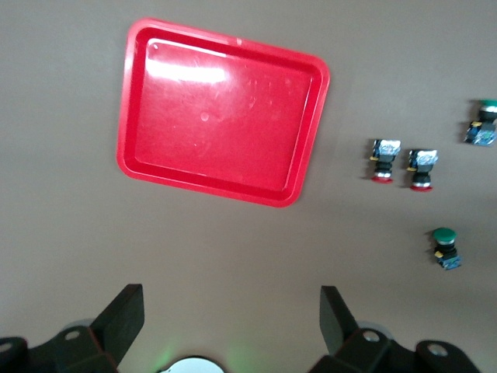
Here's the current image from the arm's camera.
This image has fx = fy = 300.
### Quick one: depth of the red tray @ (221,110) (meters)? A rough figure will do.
The camera is 0.53 meters from the red tray @ (221,110).

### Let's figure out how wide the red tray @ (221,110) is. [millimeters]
About 331 millimeters across.

